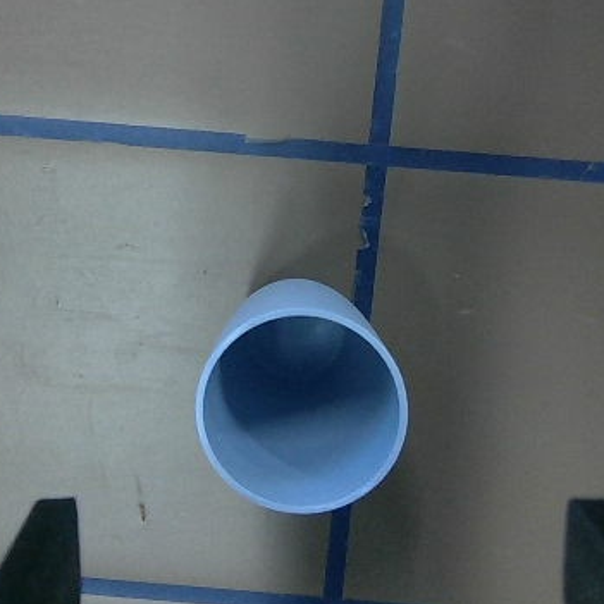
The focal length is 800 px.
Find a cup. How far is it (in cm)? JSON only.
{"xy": [302, 393], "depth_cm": 39.1}
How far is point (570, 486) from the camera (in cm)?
40.8
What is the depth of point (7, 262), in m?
0.396
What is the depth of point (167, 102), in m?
0.381
